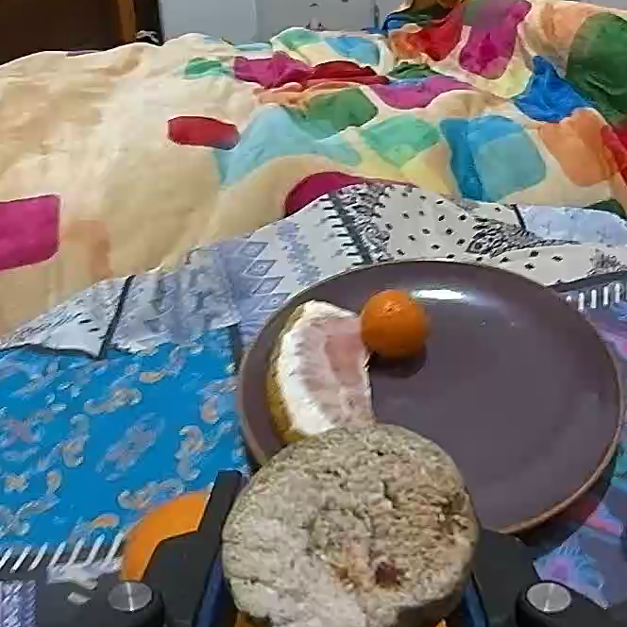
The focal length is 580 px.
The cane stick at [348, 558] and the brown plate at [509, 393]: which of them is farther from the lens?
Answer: the brown plate
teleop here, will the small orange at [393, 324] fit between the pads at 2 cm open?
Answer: no
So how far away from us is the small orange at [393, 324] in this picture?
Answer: 30.3 cm
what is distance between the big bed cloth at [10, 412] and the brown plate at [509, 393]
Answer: 28.2 cm
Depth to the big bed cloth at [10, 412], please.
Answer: 29.8 cm
